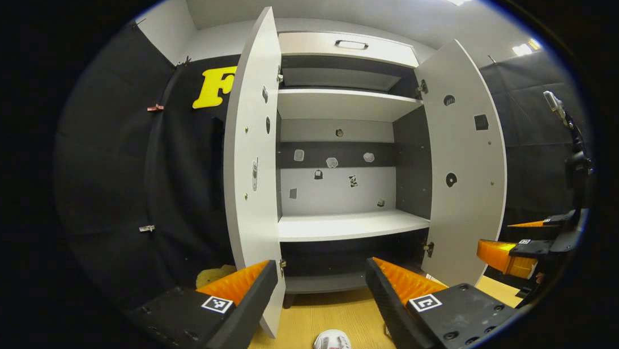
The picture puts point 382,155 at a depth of 28.8 in.
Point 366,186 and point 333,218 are 8.7 in apart.
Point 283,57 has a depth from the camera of 18.2 in.
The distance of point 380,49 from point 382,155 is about 19.6 in.
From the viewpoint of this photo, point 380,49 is 17.6 in away.
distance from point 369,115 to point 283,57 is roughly 16.5 in
